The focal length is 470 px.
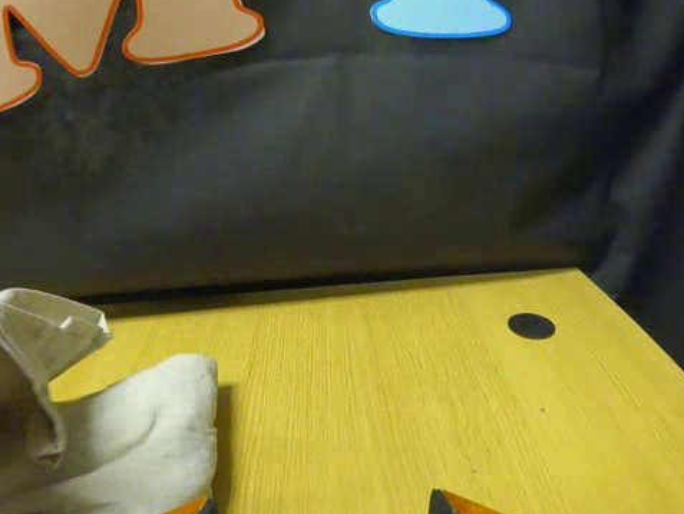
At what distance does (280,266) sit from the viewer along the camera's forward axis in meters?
0.52

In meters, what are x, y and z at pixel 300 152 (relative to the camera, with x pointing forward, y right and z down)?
(0.462, -0.041, -0.122)

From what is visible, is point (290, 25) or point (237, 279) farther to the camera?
point (237, 279)

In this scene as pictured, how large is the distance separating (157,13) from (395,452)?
49.8 centimetres

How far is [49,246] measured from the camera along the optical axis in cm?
46.6

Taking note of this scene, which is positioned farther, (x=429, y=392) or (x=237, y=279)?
(x=237, y=279)

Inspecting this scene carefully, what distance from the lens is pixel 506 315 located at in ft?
1.60

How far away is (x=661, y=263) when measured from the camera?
0.57 m

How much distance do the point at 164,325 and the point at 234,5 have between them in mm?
406

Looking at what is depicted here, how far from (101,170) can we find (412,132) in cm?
32.9

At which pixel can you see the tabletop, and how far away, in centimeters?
(396, 461), 30.3 centimeters

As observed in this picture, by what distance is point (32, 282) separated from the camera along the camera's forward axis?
0.48 metres

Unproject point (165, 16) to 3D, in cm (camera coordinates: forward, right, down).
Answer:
(37.9, -16.6, -27.9)

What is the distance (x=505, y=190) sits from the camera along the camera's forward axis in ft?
1.66

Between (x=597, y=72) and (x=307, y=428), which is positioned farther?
(x=597, y=72)

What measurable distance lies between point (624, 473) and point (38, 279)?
652 mm

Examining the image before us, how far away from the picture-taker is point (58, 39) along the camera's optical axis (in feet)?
1.15

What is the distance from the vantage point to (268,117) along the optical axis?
444 mm

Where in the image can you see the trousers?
(38, 461)
